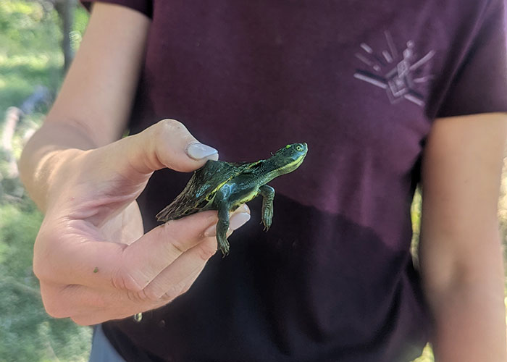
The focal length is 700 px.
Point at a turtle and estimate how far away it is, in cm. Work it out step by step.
Position in the image: (232, 189)
Edge pixels: (158, 221), (306, 151)
Span in pixels = sqrt((306 - 158)**2 + (221 - 151)**2) = 164 px
True span ~ 7.8 cm
Depth = focal length * true span / span in pixels = 700 * 7.8 / 164 = 33.3 cm
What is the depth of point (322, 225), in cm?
37.9
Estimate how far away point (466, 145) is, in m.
0.378
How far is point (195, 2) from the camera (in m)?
0.387
